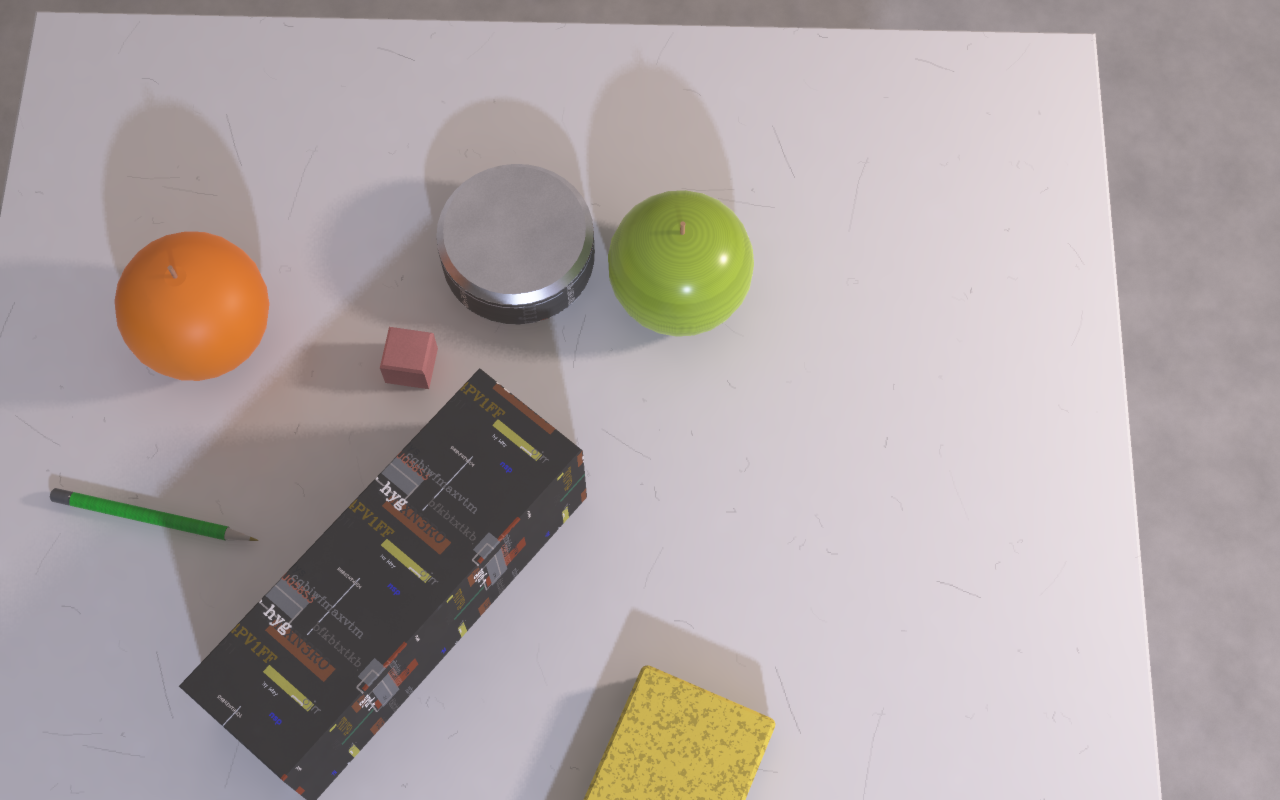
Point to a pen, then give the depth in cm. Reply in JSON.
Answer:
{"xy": [147, 515], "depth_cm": 88.4}

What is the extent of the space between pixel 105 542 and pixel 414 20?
353mm

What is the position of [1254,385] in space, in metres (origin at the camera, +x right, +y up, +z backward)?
(0.623, 0.015, -1.717)

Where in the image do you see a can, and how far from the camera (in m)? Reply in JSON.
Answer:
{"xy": [516, 244], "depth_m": 0.910}

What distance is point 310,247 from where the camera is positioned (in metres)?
0.949

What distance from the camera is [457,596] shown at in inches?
31.86

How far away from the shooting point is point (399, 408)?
0.914 m

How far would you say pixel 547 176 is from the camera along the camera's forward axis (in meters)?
0.925

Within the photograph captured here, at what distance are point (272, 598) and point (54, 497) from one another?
0.546 ft

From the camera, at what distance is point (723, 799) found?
81.4cm

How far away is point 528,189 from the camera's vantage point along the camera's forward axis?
0.923m

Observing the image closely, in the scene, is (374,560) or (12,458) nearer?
(374,560)

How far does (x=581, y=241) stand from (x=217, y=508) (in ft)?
0.784

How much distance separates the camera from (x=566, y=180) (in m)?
0.929

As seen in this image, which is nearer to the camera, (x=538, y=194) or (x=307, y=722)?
(x=307, y=722)

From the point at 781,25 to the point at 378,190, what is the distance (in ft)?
3.298

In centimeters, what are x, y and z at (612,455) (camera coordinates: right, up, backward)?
(-1.5, -3.0, -90.4)

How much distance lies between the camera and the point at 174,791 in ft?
2.754
